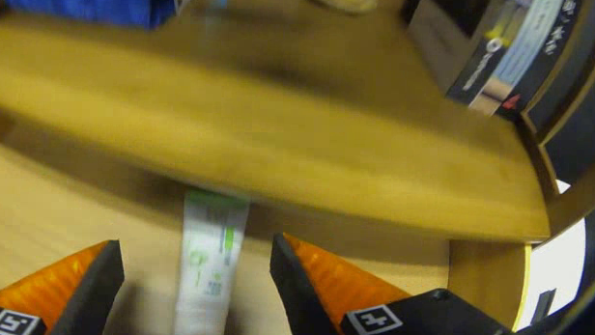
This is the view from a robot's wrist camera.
Query: Work out how far the surface at 200,41 is from the camera's viewpoint.
Options: 0.427 m | 0.816 m | 0.223 m
Result: 0.223 m
Query: Is the surface at 113,231 less than 0.15 m out from the lens?
Options: Yes | No
Result: No
Query: What is the direct line distance between the surface at 113,231 and the surface at 143,29?
Options: 0.100 m | 0.197 m | 0.385 m
Result: 0.197 m
Query: Which is closer: the surface at 143,29, the surface at 291,162?
Options: the surface at 143,29 | the surface at 291,162
Result: the surface at 291,162
Query: the depth at the surface at 337,274?
Options: 0.121 m | 0.062 m
Result: 0.121 m
Query: What's the depth to the surface at 380,194?
Options: 0.180 m | 0.382 m | 1.718 m | 0.810 m
Result: 0.180 m
